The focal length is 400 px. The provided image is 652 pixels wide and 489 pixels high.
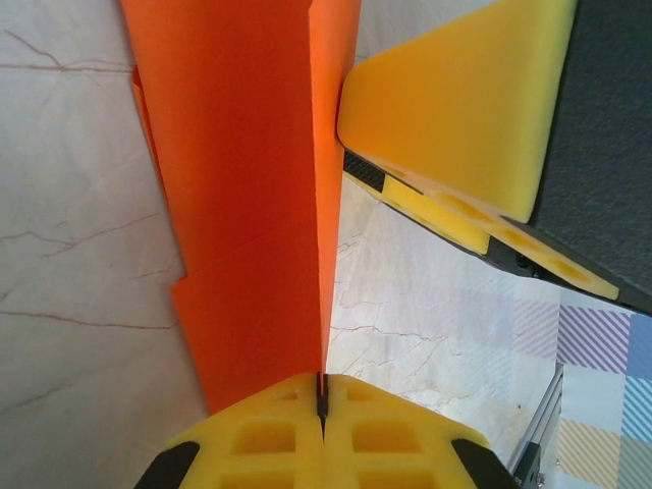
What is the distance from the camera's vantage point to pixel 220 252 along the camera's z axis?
0.081 m

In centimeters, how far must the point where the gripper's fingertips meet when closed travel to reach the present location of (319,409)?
2.0

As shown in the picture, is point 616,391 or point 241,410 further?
point 616,391

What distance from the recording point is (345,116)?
0.078 meters

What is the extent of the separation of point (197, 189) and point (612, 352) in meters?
0.667

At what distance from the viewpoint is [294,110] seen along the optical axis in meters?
0.071

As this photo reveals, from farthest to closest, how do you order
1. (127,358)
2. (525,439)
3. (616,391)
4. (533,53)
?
(616,391) → (525,439) → (127,358) → (533,53)

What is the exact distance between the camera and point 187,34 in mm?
69

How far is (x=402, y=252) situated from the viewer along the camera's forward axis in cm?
16.3

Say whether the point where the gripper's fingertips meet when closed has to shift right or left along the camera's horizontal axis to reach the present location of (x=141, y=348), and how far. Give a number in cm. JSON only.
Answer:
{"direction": "left", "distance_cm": 3.6}

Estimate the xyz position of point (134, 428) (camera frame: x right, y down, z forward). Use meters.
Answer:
(-0.037, 0.036, 0.079)

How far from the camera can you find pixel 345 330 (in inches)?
5.31

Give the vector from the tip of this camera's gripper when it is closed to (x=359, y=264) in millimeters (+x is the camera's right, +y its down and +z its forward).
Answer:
(13, -29, 46)

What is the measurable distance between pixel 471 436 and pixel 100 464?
0.067 m

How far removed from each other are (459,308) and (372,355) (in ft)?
0.305

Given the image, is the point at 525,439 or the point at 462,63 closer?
the point at 462,63

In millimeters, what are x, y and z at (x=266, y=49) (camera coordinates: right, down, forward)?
(-9, -34, 69)

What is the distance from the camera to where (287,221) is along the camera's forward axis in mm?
79

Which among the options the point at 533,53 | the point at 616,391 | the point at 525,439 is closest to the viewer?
the point at 533,53

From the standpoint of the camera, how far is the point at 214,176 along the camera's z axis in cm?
7.6

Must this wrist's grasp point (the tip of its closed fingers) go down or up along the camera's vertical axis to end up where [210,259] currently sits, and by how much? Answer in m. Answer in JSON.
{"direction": "up", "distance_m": 0.032}

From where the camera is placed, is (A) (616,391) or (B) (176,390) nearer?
(B) (176,390)

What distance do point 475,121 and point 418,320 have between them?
131 millimetres

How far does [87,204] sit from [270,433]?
0.052 m

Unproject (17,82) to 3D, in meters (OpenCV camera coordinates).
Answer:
(-0.046, -0.025, 0.060)

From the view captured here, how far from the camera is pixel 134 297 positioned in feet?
0.253
